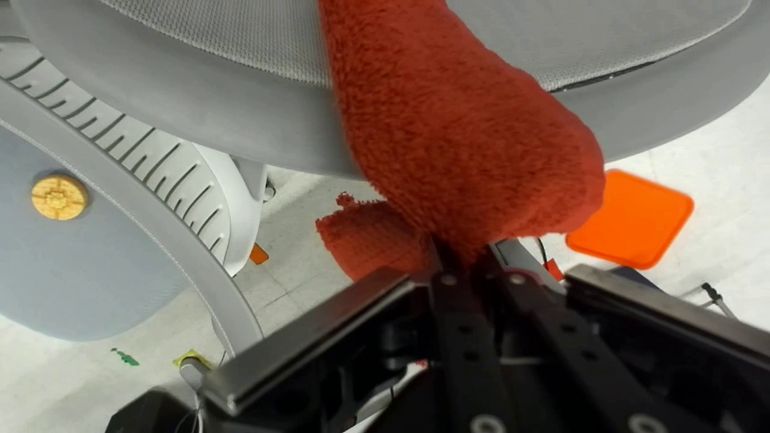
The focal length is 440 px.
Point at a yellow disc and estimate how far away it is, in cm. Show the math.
Position in the image: (60, 194)
Opposite edges: (60, 175), (60, 220)
Span in the image = 220 - 175 = 45 px
Actual span ~ 7.3 cm
Distance = focal length * actual span / span in the image = 440 * 7.3 / 45 = 71.4 cm
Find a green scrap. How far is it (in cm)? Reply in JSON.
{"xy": [127, 356], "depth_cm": 135.8}
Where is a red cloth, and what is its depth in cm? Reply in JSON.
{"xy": [477, 155], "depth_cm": 16.1}
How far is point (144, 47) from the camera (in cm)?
20.2
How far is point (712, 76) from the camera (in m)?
0.251
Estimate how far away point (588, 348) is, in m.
0.096
